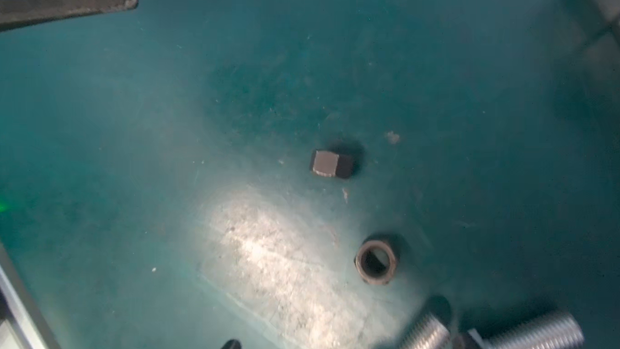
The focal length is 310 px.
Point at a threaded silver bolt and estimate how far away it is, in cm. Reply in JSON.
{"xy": [542, 339], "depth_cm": 13.4}
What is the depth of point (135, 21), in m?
0.21
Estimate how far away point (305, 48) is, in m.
0.18
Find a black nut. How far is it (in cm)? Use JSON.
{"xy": [329, 165], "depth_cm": 15.9}
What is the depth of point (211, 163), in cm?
19.3
